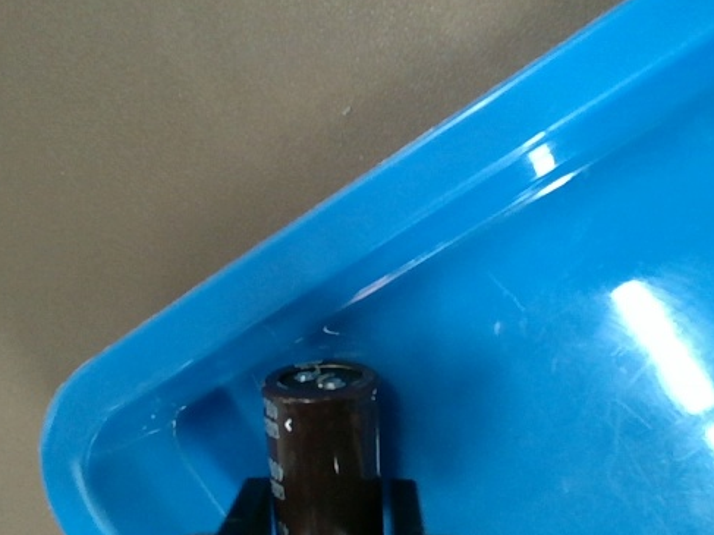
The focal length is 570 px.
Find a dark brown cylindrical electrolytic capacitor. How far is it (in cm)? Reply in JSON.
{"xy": [324, 490], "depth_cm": 13.3}
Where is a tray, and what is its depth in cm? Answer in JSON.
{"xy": [594, 443], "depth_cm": 15.2}
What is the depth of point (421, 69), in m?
0.140
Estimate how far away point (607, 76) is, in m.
0.104
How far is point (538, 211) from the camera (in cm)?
13.9
